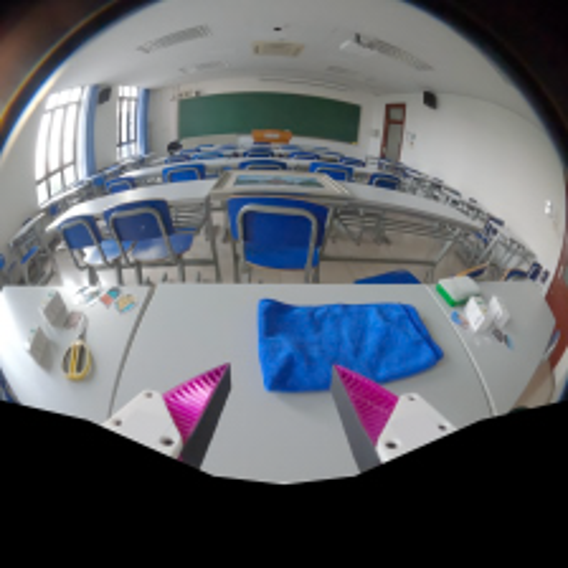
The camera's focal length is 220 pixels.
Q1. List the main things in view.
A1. desks, blue chairs, chalkboard, blue cloth, scissors, windows

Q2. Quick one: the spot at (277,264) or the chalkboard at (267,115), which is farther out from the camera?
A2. The farther one is the chalkboard at (267,115).

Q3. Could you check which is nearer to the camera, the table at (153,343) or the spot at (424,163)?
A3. The table at (153,343) is nearer.

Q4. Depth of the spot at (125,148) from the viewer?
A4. The camera is 4.21 m from the spot at (125,148).

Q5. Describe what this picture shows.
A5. A wide-angle view of an empty-looking classroom with rows of desks and blue chairs, with a blue cloth on the nearest desk in front of two pink gripper fingers.

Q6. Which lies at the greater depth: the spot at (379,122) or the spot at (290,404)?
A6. The spot at (379,122), I'd say.

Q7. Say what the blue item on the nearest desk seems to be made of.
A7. soft fabric

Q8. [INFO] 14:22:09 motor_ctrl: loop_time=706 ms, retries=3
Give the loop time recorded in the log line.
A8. 706 ms

